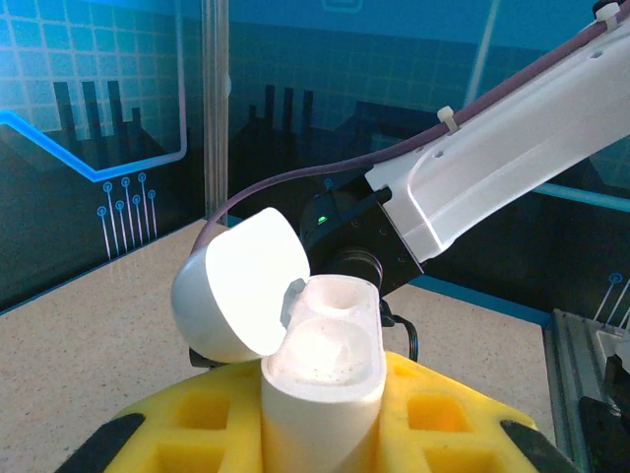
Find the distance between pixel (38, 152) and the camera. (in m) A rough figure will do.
About 0.54 metres
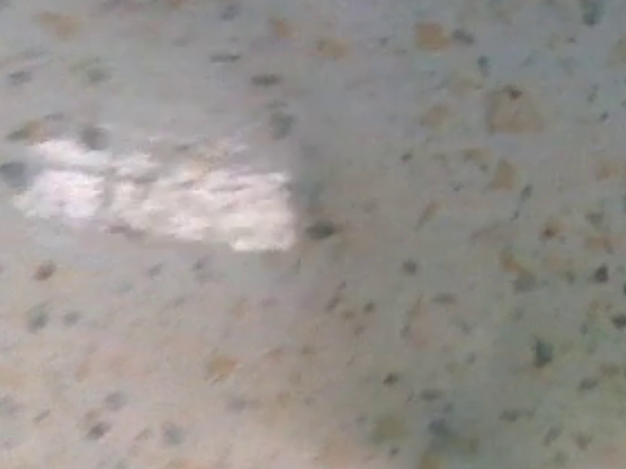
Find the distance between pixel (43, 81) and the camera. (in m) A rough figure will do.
About 0.09 metres
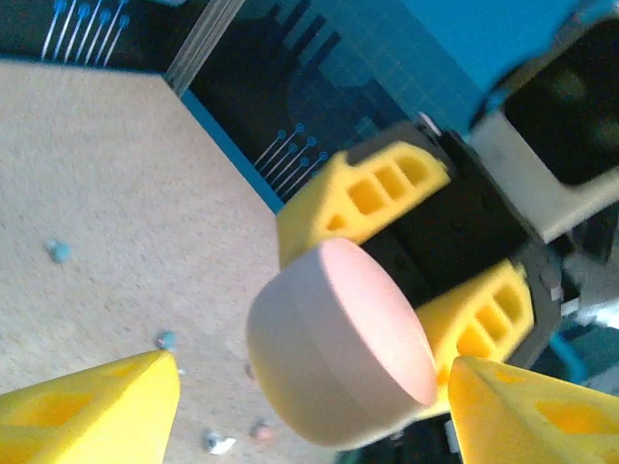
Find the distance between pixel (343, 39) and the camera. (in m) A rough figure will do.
About 0.69 metres
